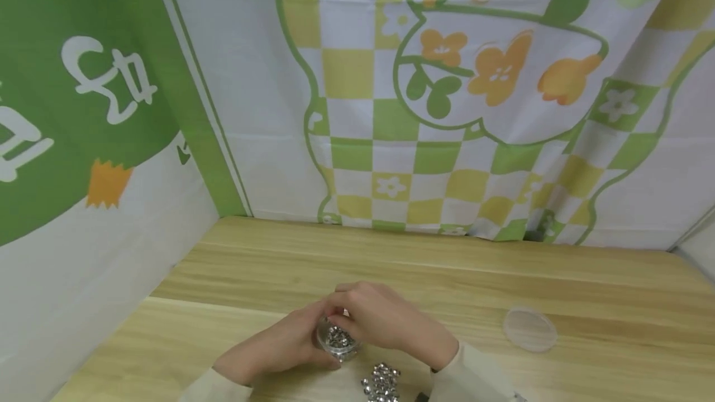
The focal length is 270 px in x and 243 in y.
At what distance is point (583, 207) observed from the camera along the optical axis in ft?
1.690

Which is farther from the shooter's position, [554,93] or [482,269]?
[482,269]

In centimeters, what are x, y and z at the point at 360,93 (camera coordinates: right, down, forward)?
(-0.9, -17.7, 40.9)

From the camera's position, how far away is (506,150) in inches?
17.90

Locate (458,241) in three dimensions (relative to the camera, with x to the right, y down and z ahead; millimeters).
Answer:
(201, 102, 601)

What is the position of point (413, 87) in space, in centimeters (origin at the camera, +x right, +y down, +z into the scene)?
(6.9, -18.3, 40.0)

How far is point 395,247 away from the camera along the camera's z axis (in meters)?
0.585

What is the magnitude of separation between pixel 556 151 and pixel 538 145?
1.23 inches

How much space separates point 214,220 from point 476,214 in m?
0.589

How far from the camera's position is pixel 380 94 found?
0.410 m

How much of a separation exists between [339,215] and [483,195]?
29.8cm

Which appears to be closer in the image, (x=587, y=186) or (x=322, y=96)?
(x=322, y=96)

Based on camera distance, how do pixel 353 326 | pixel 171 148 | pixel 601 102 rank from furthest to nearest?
pixel 171 148, pixel 601 102, pixel 353 326

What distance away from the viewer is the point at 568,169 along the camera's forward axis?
52.1 cm

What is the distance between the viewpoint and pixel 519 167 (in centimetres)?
47.2

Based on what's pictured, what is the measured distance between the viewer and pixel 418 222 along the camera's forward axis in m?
0.583

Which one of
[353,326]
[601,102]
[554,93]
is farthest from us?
[601,102]

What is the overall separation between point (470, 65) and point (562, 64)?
12.2 centimetres

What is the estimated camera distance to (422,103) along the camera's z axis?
41.0 centimetres

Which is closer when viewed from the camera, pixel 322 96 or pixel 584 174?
pixel 322 96

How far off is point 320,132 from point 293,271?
293mm

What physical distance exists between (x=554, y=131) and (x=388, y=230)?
1.215 ft

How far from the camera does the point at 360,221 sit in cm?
61.1
